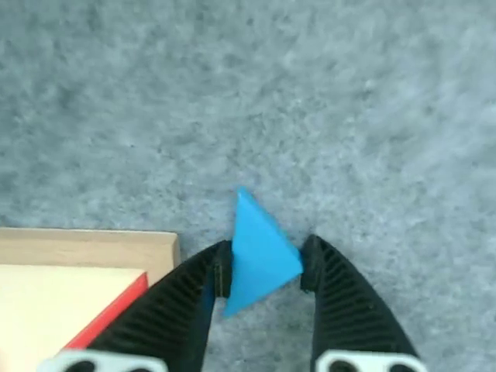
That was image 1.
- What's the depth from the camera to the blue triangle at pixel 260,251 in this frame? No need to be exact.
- 11cm
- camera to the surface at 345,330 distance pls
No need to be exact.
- 8cm
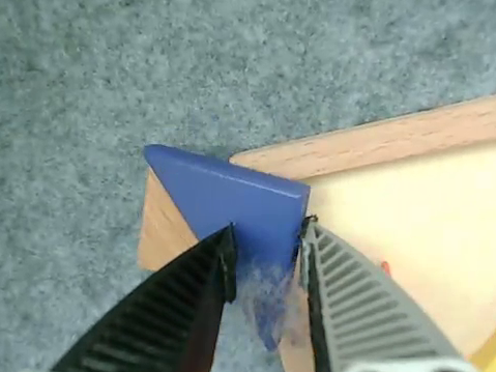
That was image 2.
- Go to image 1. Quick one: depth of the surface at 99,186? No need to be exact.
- 11cm
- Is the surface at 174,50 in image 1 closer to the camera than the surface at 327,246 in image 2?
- yes
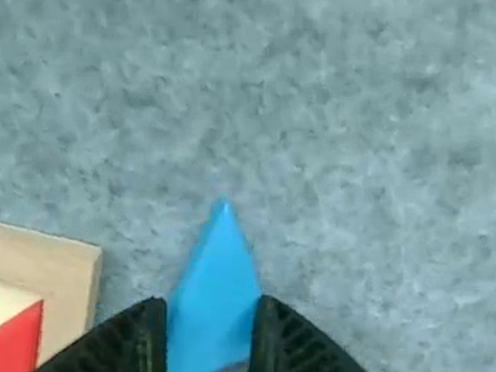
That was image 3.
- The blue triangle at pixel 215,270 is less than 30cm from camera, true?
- yes
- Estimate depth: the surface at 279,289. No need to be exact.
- 13cm
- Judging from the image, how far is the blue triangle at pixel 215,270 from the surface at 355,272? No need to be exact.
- 3cm
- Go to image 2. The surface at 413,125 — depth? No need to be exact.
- 11cm
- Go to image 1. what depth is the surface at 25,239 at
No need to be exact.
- 11cm
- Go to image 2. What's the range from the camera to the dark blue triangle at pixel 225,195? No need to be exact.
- 13cm
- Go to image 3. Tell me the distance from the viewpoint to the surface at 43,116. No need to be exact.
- 12cm
